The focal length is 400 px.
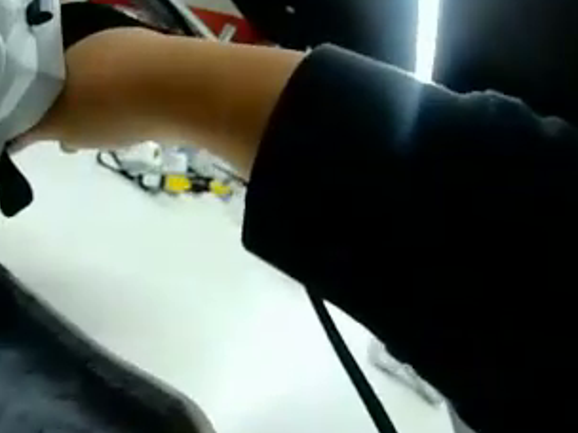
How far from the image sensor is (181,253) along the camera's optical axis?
0.482m

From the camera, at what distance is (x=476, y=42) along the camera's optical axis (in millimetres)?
3115

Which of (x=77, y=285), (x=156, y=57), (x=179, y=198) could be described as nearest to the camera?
(x=156, y=57)

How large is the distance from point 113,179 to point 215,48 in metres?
0.604

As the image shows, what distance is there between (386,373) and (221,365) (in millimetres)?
301

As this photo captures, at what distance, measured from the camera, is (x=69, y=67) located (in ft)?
0.562

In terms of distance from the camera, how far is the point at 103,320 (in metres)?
0.230

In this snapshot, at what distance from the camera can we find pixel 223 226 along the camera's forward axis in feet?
2.843

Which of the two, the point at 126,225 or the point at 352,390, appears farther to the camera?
the point at 126,225

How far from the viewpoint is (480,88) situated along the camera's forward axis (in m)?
3.794

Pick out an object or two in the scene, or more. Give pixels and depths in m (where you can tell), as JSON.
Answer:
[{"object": "dark sleeve", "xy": [542, 316]}, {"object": "plain white table", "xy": [162, 278], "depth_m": 0.363}]

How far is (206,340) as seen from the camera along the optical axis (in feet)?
0.950

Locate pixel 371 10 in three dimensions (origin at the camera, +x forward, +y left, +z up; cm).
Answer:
(341.9, -85.4, 194.6)

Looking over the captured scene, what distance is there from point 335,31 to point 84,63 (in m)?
4.437

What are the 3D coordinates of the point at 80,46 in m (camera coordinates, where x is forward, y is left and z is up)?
(0.172, 0.099, 0.090)

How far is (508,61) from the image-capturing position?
10.095ft

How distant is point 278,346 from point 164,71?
27.8 centimetres

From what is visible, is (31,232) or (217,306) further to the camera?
(217,306)
